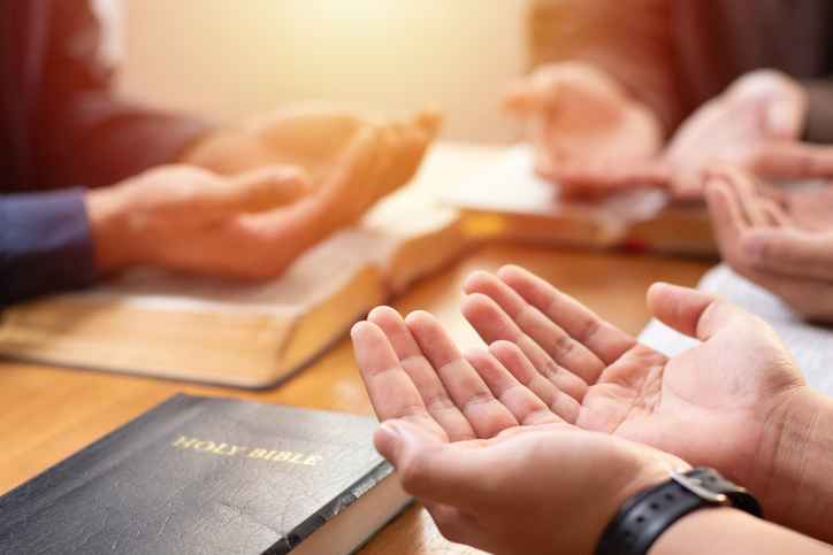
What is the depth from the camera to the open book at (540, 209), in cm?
121.8
